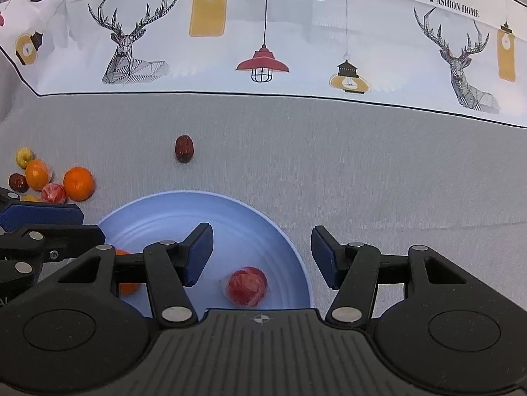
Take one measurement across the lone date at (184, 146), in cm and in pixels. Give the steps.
Real size: about 3.3 cm
Edges: (184, 134), (184, 163)
Apparent size = 163 - 134 = 29 px
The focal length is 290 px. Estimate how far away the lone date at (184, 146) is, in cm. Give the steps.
Depth = focal length * real size / apparent size = 290 * 3.3 / 29 = 33.0 cm
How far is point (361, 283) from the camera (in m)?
0.07
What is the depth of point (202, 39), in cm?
44.9
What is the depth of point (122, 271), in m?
0.08
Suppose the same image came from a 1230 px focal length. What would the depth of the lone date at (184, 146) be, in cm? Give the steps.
Depth = focal length * real size / apparent size = 1230 * 3.3 / 29 = 140.0 cm
